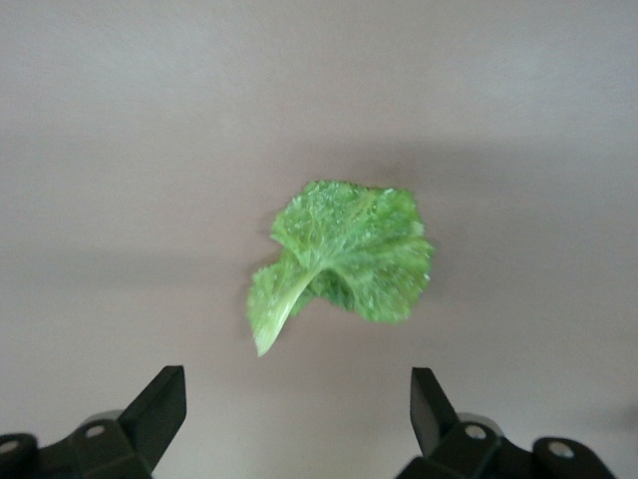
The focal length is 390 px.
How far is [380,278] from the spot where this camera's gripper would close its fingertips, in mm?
161

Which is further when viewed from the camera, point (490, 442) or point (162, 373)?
point (162, 373)

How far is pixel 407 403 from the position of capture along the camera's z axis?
0.379 m

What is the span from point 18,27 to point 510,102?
35.3cm

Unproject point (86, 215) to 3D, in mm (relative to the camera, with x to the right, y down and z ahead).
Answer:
(-188, -23, 306)

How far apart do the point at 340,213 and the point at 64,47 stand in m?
0.228

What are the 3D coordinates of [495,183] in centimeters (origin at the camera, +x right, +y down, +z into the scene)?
(14.0, -4.9, 30.9)

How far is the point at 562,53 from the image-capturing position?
11.01 inches

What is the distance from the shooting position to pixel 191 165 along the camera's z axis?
29.6 cm

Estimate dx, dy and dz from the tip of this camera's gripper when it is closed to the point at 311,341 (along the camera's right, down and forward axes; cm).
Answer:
(0.1, 2.7, 18.8)

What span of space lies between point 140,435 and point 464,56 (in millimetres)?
298

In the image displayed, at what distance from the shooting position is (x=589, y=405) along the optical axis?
388 mm

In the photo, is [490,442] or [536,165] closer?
[490,442]

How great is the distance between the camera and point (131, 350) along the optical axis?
349 millimetres

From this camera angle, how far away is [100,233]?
0.312m

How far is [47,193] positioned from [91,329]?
0.123m

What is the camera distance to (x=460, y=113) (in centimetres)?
29.1

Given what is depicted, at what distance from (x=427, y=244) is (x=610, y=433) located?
12.03 inches

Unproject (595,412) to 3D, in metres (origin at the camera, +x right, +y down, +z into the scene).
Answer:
(0.279, 0.172, 0.391)

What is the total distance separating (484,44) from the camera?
0.905 feet

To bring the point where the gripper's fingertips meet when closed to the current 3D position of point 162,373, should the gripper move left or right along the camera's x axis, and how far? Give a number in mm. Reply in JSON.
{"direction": "left", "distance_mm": 49}

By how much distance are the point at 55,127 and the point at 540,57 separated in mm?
361

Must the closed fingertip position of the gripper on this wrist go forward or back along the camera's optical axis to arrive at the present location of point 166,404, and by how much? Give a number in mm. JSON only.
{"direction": "back", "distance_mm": 30}

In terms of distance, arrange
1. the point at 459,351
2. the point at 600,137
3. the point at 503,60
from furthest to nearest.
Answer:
1. the point at 459,351
2. the point at 600,137
3. the point at 503,60

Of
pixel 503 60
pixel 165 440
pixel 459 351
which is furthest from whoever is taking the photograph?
pixel 459 351

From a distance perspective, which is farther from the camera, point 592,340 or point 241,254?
point 592,340

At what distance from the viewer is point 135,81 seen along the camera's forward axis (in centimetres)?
27.6
